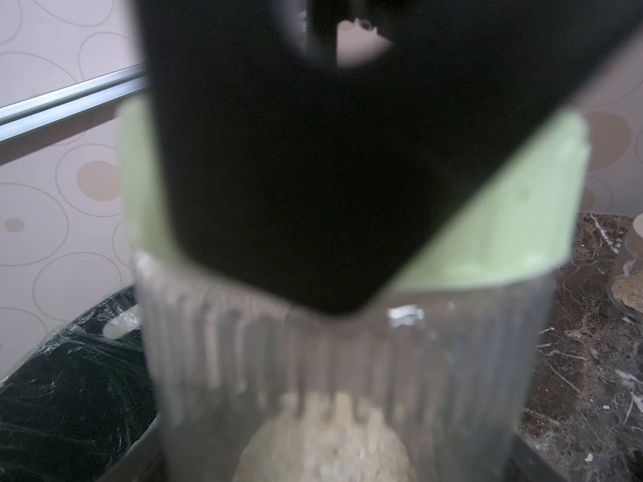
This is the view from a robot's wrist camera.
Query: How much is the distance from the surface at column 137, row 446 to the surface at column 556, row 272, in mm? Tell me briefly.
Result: Estimated: 538 mm.
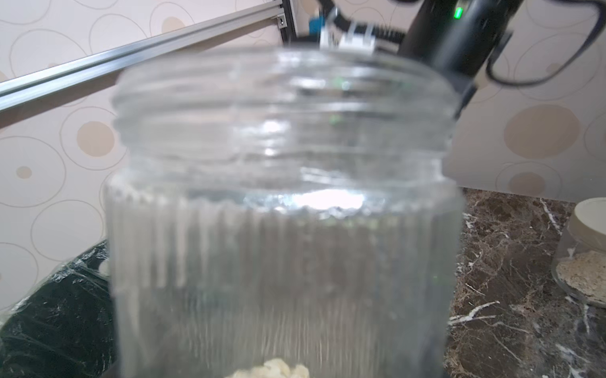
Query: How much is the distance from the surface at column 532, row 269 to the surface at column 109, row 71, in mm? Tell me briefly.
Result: Estimated: 736 mm.
